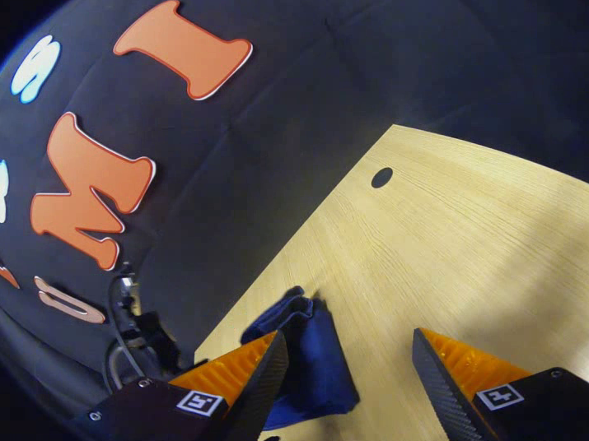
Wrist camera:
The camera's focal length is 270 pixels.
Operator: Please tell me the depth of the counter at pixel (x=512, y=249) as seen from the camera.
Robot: ~8.4 inches
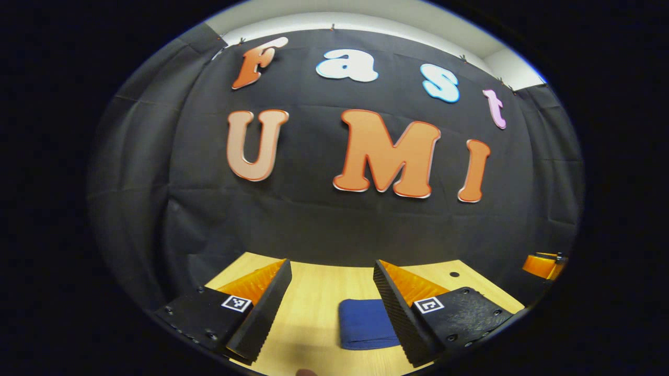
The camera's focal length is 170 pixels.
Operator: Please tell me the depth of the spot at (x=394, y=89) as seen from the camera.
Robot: ~11.0 inches
